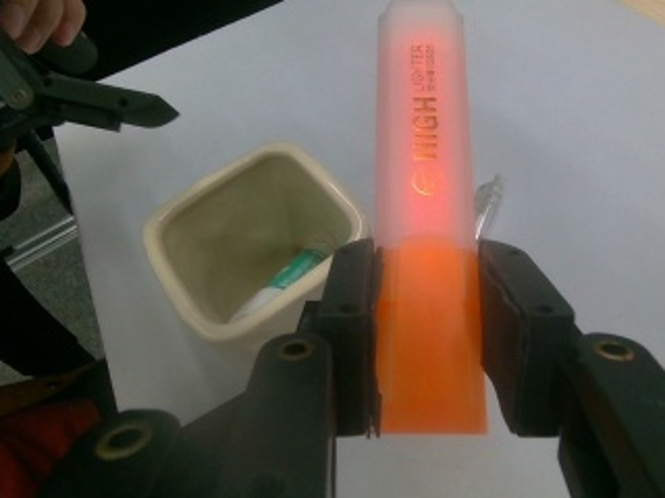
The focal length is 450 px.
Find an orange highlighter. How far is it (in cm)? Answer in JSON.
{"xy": [431, 378], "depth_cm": 8.1}
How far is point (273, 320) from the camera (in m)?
0.170
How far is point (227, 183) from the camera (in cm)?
21.0
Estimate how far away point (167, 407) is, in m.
0.265
